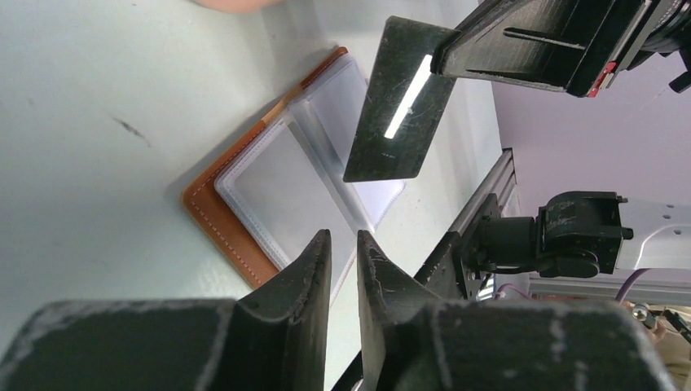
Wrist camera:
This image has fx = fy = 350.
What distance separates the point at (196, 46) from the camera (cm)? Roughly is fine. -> approximately 15 centimeters
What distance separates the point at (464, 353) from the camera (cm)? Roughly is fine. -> approximately 3 centimeters
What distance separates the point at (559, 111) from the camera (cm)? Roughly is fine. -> approximately 63 centimeters
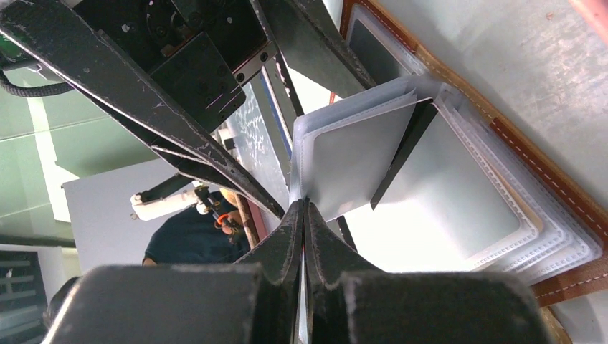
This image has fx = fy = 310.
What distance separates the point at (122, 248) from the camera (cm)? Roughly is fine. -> approximately 179 centimeters
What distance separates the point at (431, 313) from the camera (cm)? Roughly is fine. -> approximately 3 centimeters
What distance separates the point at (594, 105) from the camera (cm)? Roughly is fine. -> approximately 8 centimeters
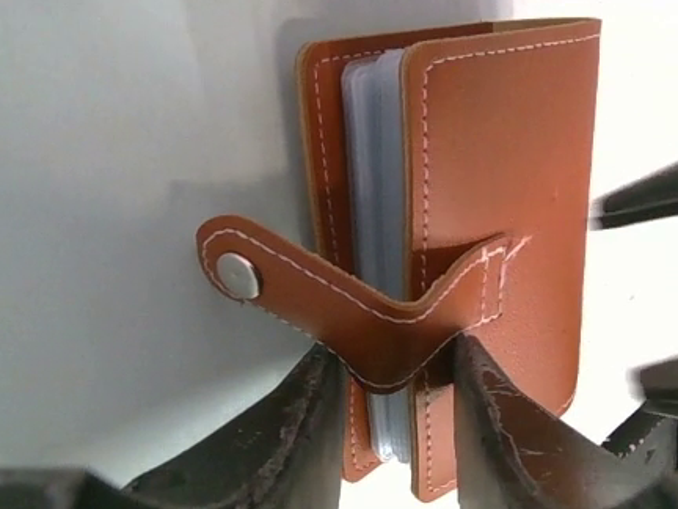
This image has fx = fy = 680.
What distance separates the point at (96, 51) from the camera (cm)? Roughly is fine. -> approximately 11 centimeters
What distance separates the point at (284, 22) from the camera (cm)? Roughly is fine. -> approximately 13 centimeters
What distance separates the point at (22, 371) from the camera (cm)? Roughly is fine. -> approximately 11 centimeters
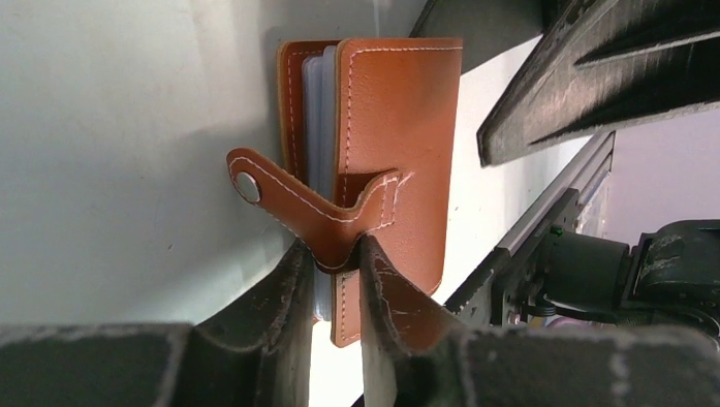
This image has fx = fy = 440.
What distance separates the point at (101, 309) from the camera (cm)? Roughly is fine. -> approximately 11 centimeters
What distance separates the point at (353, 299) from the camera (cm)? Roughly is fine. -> approximately 15 centimeters
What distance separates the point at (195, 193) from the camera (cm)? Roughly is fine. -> approximately 12 centimeters
